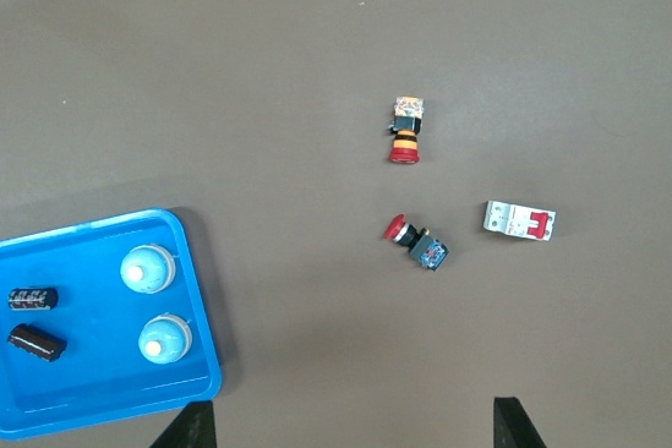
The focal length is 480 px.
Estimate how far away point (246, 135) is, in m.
0.61
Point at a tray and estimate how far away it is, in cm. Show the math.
Location: (102, 380)
Opposite edges: (71, 227), (110, 420)
Span in pixels = sqrt((110 - 71)^2 + (420 - 227)^2) = 197 px
True span: about 26.4 cm
Depth = focal length * true span / span in pixels = 480 * 26.4 / 197 = 64.3 cm
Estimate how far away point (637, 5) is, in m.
0.58
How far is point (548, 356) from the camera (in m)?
0.63
